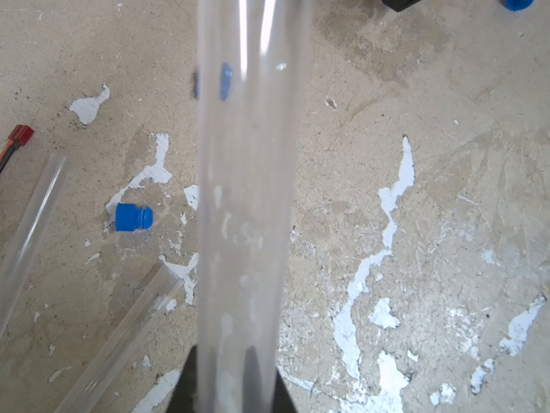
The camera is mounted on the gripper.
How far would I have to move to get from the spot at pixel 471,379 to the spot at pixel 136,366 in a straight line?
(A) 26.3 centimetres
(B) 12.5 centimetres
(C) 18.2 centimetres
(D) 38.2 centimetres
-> C
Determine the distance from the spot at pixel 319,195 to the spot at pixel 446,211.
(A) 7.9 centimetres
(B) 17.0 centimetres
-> A
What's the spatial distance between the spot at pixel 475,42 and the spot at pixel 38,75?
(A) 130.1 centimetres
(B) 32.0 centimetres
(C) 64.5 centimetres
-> B
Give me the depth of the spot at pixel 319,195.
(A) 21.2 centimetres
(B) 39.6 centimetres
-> A
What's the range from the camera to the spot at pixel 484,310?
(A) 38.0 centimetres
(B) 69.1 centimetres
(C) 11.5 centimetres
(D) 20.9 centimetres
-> D
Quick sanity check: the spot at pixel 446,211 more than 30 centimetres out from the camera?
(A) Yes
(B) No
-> B
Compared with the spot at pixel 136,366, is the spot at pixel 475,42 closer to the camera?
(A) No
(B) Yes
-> A
